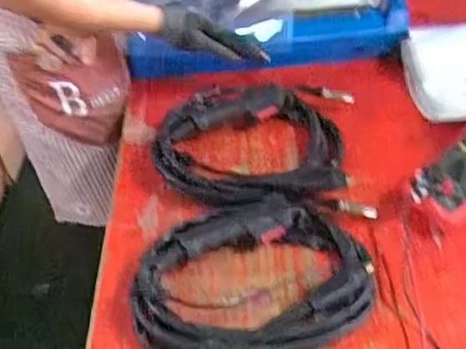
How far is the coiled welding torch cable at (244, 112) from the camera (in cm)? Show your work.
Endpoints: (151, 155), (341, 139)
Real size: about 29.9 cm
Apparent size = sqrt((341 - 151)^2 + (155 - 139)^2) = 191 px
Focal length: about 530 px
Depth = focal length * real size / apparent size = 530 * 29.9 / 191 = 83.0 cm
